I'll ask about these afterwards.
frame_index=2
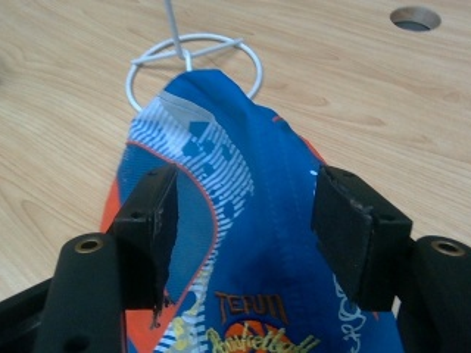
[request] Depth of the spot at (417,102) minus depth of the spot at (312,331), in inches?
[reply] 6.5
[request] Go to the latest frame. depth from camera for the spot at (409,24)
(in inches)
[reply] 14.6
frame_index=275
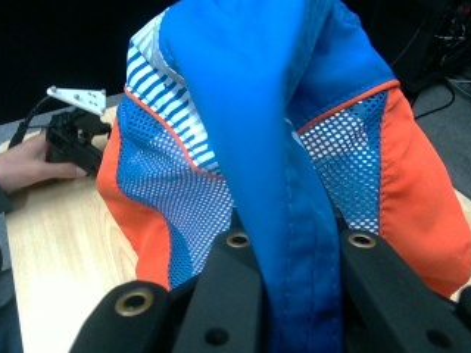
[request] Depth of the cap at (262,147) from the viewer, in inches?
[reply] 2.9
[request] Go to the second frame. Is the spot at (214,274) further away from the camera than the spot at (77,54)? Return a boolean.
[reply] False
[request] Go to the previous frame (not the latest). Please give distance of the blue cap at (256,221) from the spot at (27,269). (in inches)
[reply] 7.2
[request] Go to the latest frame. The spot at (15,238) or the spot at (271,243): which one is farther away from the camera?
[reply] spot at (15,238)
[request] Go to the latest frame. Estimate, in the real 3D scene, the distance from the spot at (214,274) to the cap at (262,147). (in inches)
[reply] 1.2
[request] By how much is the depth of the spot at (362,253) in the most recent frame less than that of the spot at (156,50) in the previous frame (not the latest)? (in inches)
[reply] 11.2
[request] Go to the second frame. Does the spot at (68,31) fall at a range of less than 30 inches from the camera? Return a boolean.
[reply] False
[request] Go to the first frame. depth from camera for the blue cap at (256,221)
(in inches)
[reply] 5.4
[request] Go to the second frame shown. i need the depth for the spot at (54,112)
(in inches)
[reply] 59.0
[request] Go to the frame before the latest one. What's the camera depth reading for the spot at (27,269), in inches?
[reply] 8.6
